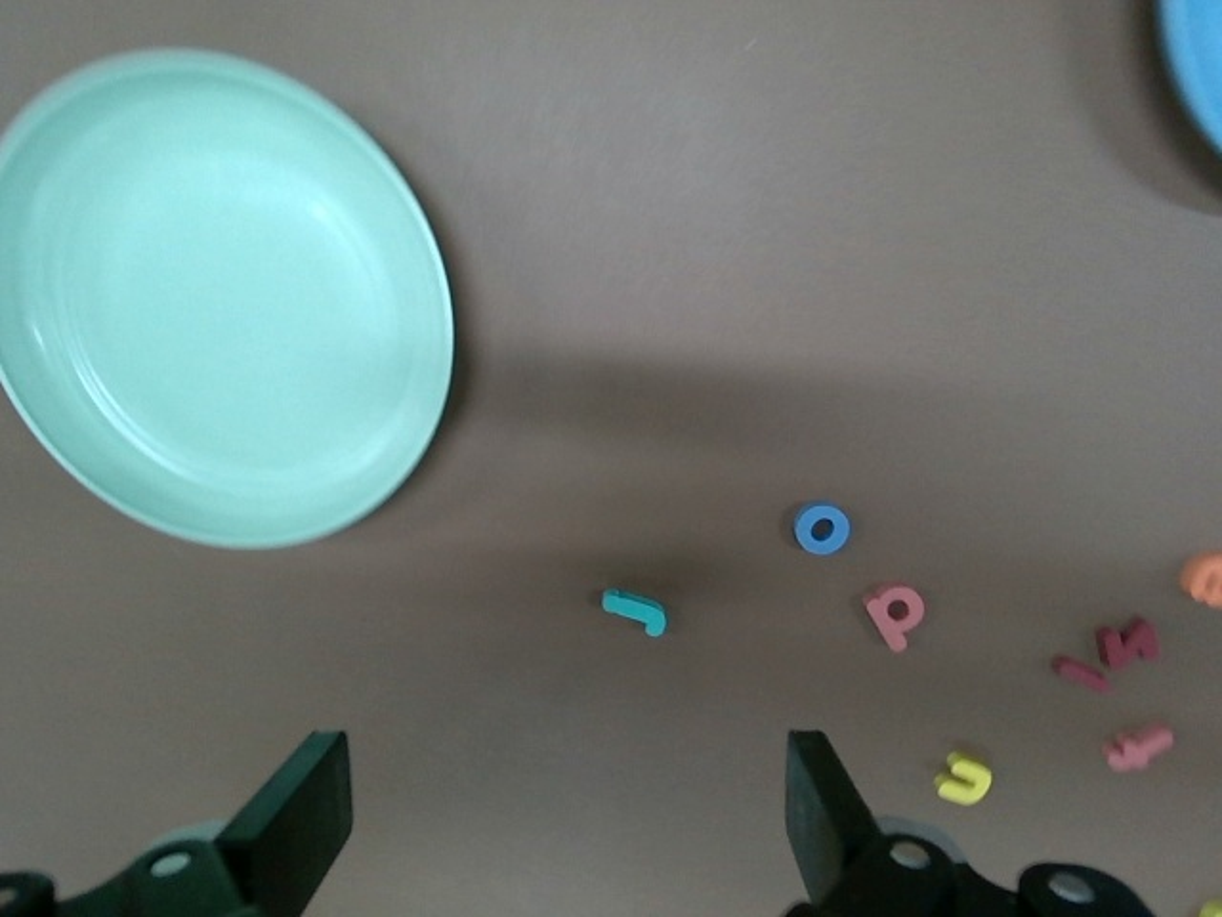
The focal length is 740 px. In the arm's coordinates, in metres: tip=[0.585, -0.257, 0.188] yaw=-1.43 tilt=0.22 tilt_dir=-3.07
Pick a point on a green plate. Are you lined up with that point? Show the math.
Green plate: at (226, 323)
Going straight down, the gripper lands at: (599, 478)
Offset right in the picture ~ -0.160 m
Offset up in the picture ~ 0.076 m
Picture right, in the arm's axes = (cos(yaw), sin(yaw)) = (cos(-1.43), sin(-1.43)) = (0.140, -0.990)
Picture up, in the arm's axes = (-sin(yaw), cos(yaw)) = (0.990, 0.140)
Move = offset right * picture right + offset up * picture up = -0.160 * (0.140, -0.990) + 0.076 * (0.990, 0.140) = (0.053, 0.169) m
Target = tip + move = (0.585, -0.257) + (0.053, 0.169) = (0.638, -0.088) m
Distance to move = sqrt(0.053**2 + 0.169**2) = 0.177 m
Lined up (within 0.02 m)? 0.177 >= 0.02, so no
